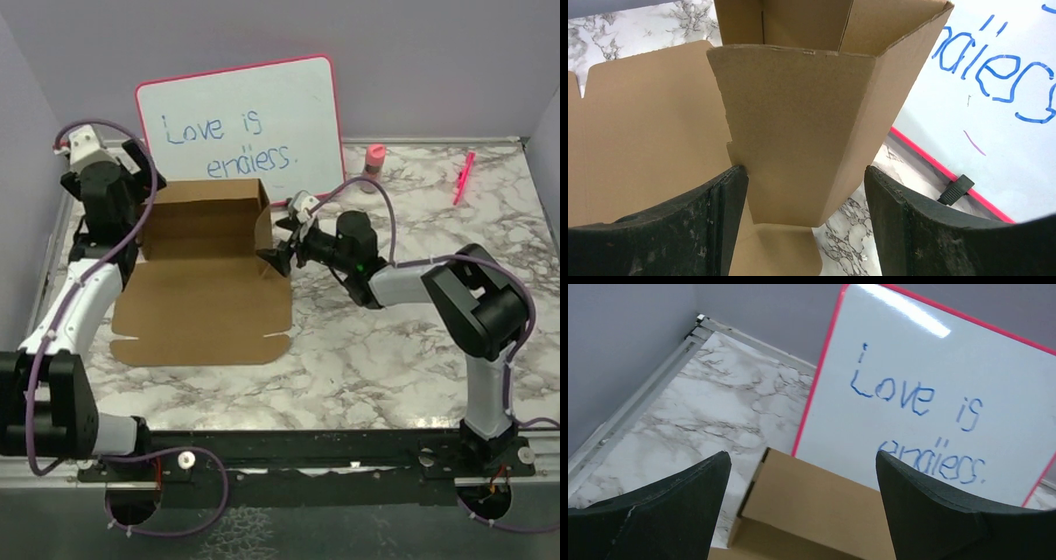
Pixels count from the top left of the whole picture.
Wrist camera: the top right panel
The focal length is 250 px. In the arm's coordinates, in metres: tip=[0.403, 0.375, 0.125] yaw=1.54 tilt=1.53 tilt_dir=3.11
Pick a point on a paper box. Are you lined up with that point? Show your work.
Paper box: at (798, 127)
Where the gripper would land if it went straight down: (804, 170)
Error right in the picture ~ -0.005 m
Error up in the picture ~ -0.004 m
Picture right, in the arm's axes = (cos(yaw), sin(yaw)) = (cos(1.54), sin(1.54)) = (0.031, 1.000)
Picture up, in the arm's axes = (-sin(yaw), cos(yaw)) = (-1.000, 0.031)
Move = error right * picture right + error up * picture up = -0.005 * (0.031, 1.000) + (-0.004) * (-1.000, 0.031) = (0.004, -0.005) m
Goal = tip + move = (0.403, 0.375) + (0.004, -0.005) = (0.407, 0.370) m
Length of the move = sqrt(0.004**2 + (-0.005)**2) = 0.006 m
Lined up (within 0.02 m)? 0.006 < 0.02, so yes
